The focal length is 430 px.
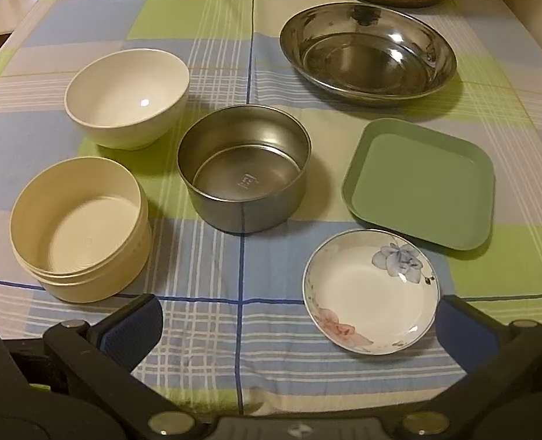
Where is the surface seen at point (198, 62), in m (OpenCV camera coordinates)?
(-0.091, -0.192, 0.504)

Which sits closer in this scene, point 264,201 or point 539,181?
point 264,201

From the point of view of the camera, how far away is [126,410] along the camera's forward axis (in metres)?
0.065

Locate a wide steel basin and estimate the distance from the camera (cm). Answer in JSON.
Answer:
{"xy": [367, 53], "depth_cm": 50.6}

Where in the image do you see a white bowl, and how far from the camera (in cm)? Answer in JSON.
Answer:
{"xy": [127, 105], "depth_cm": 41.8}

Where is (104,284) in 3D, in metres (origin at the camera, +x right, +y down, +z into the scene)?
(-0.123, 0.048, 0.304)

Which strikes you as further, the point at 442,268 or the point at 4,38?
the point at 4,38

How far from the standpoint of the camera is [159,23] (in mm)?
557

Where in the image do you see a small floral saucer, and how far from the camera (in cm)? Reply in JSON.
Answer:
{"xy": [370, 291], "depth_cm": 32.5}

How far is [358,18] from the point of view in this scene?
1.707 ft

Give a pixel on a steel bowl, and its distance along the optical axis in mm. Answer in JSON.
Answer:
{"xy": [245, 166], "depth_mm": 400}

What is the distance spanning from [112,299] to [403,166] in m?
0.287

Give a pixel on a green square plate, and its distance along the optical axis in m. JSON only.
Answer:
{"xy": [418, 191], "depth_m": 0.383}

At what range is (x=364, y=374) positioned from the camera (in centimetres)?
29.0

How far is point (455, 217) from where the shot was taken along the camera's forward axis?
36.6 cm

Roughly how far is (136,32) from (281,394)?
0.496 meters

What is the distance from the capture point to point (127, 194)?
36.4cm

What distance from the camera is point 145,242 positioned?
333 mm

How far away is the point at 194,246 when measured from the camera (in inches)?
13.96

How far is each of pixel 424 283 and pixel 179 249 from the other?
7.76 inches

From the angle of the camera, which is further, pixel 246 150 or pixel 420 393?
pixel 246 150

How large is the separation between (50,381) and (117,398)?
31 millimetres

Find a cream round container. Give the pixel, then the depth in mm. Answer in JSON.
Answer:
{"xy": [79, 229], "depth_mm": 356}
